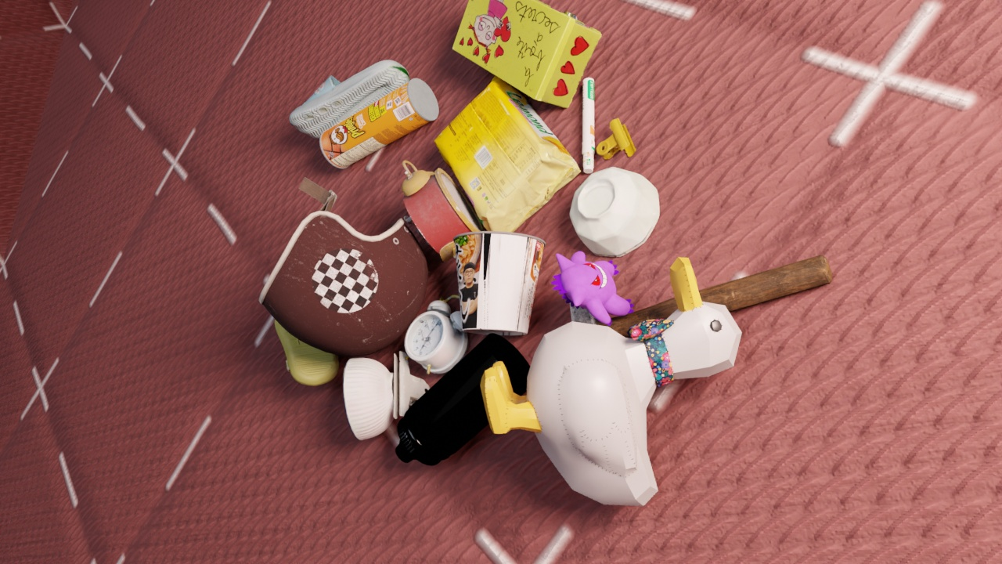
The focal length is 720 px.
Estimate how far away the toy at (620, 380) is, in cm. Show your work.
Opposite edges: (497, 433), (722, 305)
True span: about 26.9 cm
Apparent span = sqrt((722 - 497)^2 + (433 - 305)^2) = 259 px
Depth = focal length * true span / apparent span = 720 * 26.9 / 259 = 74.8 cm
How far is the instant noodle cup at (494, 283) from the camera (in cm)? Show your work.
Opposite edges: (500, 232), (500, 335)
True span: about 13.6 cm
Apparent span = 335 - 232 = 103 px
Depth = focal length * true span / apparent span = 720 * 13.6 / 103 = 95.1 cm
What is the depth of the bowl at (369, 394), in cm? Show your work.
Opposite edges: (366, 357), (366, 440)
True span: about 11.8 cm
Apparent span = 440 - 357 = 83 px
Depth = focal length * true span / apparent span = 720 * 11.8 / 83 = 102.4 cm
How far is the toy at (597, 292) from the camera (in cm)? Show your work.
Opposite edges: (559, 266), (632, 307)
True span: about 9.7 cm
Apparent span = sqrt((632 - 559)^2 + (307 - 266)^2) = 84 px
Depth = focal length * true span / apparent span = 720 * 9.7 / 84 = 83.1 cm
